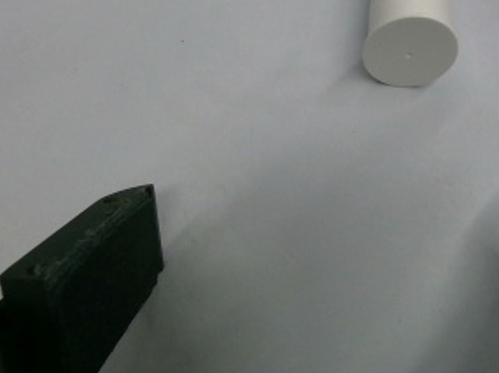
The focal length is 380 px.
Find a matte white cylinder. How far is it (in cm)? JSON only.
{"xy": [410, 51], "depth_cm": 11.0}
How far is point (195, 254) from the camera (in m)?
0.102
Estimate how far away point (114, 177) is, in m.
0.112
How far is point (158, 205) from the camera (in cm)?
10.8
